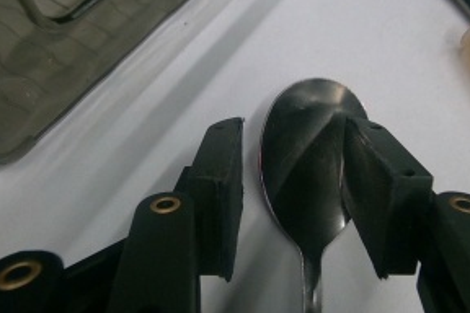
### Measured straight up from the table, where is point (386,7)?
0.0 inches.

